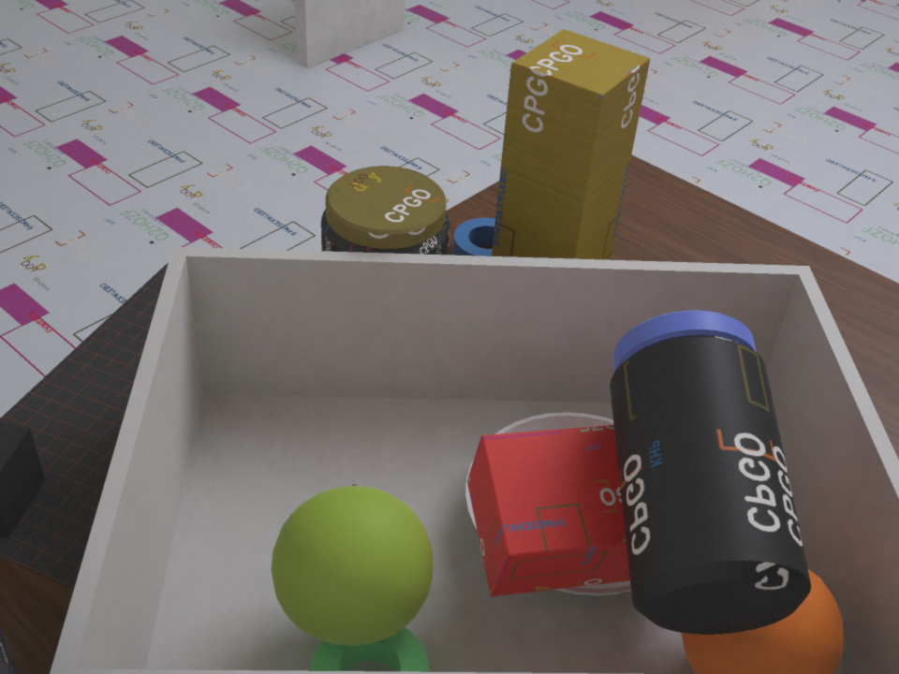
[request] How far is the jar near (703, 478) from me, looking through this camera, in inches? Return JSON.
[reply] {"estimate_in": 18.4}
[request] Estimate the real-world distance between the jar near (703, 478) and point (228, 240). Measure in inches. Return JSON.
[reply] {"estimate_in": 60.8}
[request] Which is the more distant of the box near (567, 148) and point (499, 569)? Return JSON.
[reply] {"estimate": "box near (567, 148)"}
